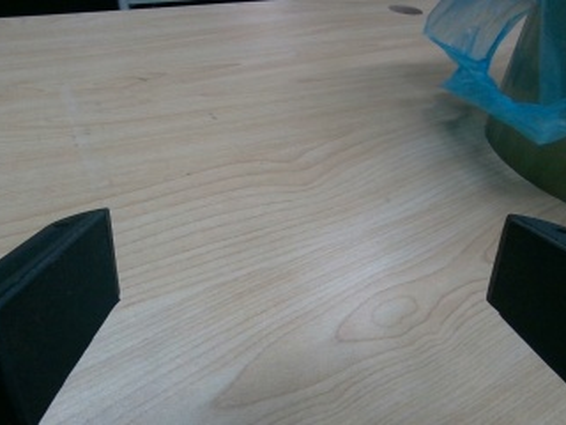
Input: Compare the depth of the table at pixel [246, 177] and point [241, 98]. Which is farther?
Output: point [241, 98]
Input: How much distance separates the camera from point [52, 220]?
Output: 19.8 centimetres
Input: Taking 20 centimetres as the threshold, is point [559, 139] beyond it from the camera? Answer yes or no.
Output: yes
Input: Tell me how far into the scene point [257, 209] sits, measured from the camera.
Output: 21.9 centimetres
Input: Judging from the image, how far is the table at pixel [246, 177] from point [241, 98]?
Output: 10.8 centimetres
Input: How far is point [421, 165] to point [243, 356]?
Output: 18.3 centimetres
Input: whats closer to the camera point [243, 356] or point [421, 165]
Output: point [243, 356]
